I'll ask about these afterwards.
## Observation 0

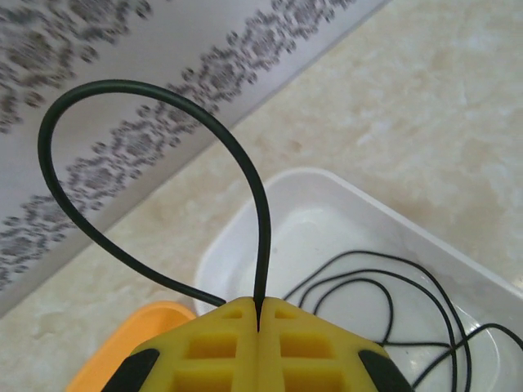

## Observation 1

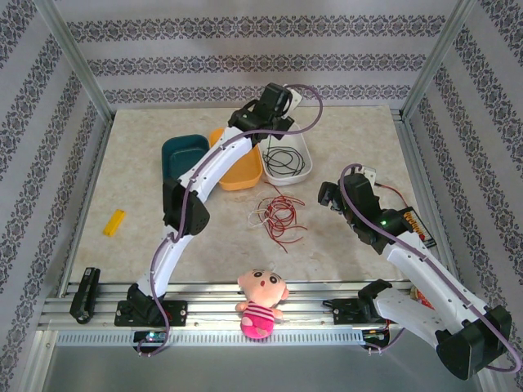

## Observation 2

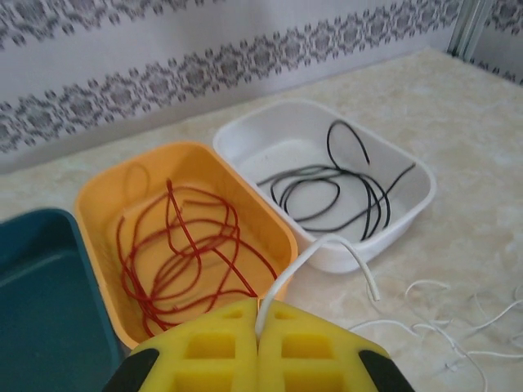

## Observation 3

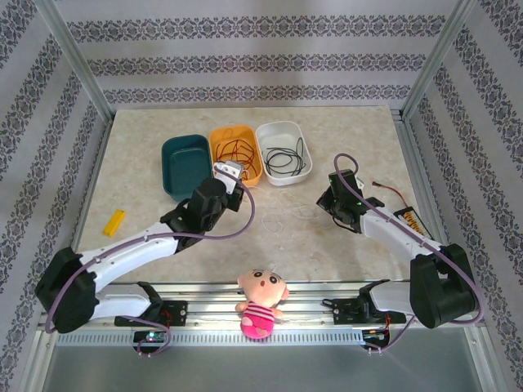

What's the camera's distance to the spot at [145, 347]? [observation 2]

7 cm

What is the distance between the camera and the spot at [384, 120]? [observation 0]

35 cm

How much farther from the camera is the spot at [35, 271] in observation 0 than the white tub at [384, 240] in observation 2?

10 cm

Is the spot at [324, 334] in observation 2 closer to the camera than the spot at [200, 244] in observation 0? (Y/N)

Y

